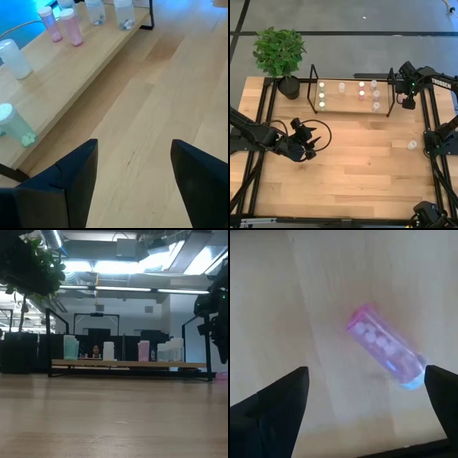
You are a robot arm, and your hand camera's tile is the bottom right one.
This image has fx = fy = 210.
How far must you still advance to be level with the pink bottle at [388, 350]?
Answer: approx. 4.7 centimetres
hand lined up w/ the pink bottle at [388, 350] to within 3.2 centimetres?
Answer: yep
